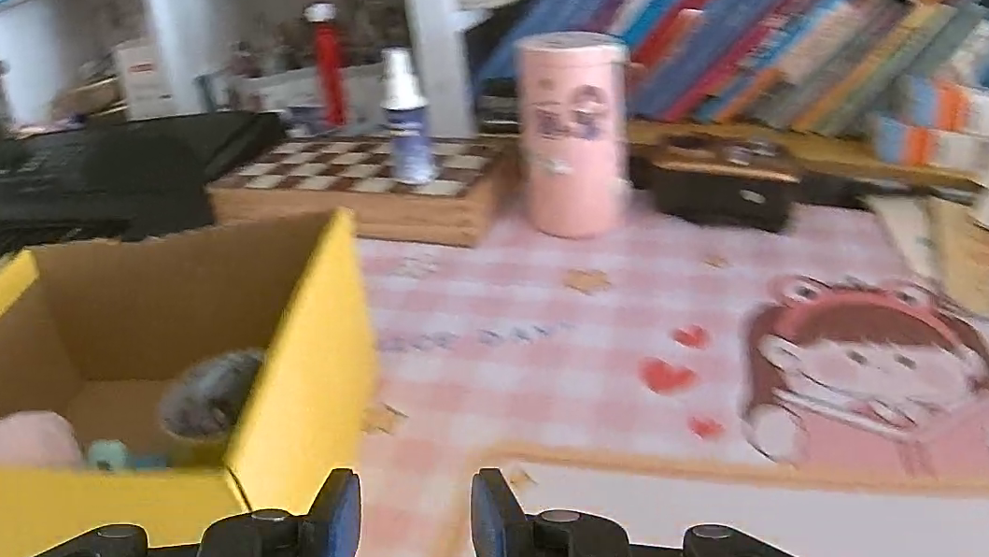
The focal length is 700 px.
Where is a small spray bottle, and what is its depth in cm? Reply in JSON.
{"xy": [406, 118], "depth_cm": 56.4}
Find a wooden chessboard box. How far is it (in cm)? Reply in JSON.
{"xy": [333, 172], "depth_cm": 64.9}
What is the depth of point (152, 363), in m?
0.47
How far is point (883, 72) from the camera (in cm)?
54.3
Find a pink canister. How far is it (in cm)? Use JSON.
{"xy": [572, 84], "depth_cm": 50.1}
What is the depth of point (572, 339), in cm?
45.3
